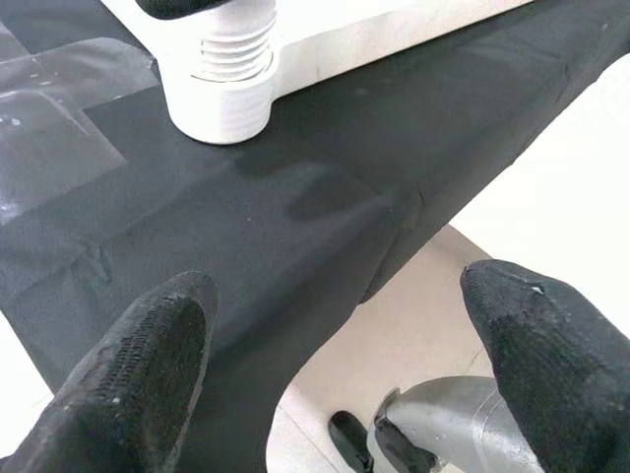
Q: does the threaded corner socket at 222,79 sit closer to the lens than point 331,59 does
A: yes
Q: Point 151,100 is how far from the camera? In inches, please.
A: about 9.9 in
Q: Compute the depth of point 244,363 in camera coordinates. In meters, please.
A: about 0.188 m
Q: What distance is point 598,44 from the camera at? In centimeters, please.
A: about 42.8 cm
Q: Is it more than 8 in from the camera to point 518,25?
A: yes
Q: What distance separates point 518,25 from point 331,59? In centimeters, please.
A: about 22.3 cm
